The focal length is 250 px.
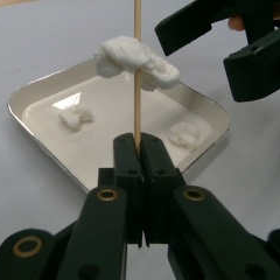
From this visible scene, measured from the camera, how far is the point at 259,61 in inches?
4.26

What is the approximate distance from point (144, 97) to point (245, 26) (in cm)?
10.7

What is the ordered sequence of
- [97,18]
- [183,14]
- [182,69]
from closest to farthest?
[183,14] → [182,69] → [97,18]

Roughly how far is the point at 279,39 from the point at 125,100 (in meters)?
0.16

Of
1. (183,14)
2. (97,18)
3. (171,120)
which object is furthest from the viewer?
(97,18)

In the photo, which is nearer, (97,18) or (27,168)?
(27,168)

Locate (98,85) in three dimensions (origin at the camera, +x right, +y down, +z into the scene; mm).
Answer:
(-43, -56, 259)

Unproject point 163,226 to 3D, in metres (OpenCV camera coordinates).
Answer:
(0.007, 0.025, 0.074)

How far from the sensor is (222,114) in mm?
236

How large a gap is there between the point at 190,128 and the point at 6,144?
5.93 inches

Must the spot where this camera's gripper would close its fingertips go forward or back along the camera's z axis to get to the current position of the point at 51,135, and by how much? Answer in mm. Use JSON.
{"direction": "forward", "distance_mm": 86}

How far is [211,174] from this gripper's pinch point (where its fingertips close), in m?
0.11

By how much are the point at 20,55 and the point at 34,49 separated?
0.070 feet

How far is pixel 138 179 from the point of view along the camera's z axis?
73 millimetres

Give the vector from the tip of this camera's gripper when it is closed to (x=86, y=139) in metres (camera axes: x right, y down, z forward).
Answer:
(-0.040, -0.008, 0.090)

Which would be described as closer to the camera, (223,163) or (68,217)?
(68,217)

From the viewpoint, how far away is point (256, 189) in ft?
0.67

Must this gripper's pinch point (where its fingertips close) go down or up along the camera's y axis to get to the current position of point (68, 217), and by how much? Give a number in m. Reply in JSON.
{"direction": "down", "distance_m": 0.042}

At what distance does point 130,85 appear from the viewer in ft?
0.88

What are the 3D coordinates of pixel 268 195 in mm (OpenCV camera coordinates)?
(96, 42, 202)

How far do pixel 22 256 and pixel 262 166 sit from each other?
21.4 cm

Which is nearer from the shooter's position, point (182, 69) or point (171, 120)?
point (171, 120)

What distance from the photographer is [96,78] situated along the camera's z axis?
0.874 feet

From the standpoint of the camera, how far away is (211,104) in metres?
0.24

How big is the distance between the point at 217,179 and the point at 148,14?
1.107ft

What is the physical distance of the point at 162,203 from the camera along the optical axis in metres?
0.07

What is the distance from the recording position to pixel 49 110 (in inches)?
8.66
